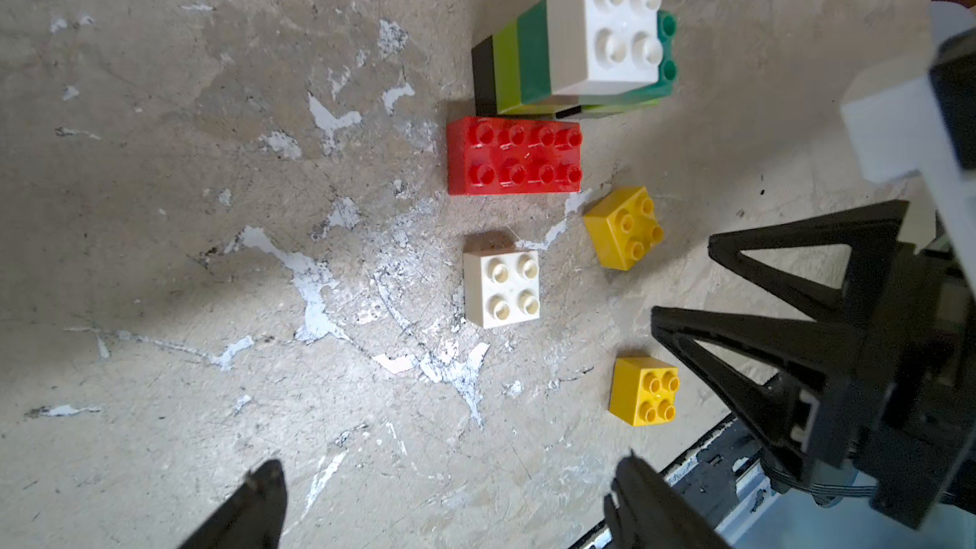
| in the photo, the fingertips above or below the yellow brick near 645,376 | Below. |
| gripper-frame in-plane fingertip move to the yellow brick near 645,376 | Right 107 millimeters / down 83 millimeters. |
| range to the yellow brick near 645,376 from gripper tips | 181 millimeters. |
